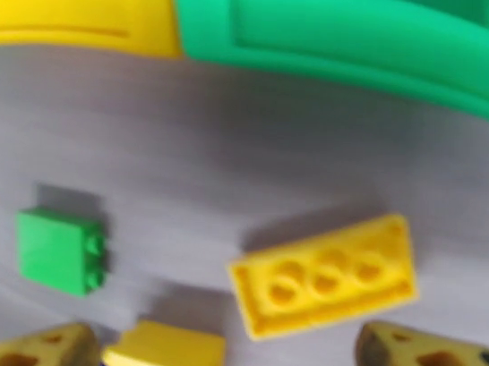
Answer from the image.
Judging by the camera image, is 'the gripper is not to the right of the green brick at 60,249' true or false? False
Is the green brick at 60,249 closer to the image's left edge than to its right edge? Yes
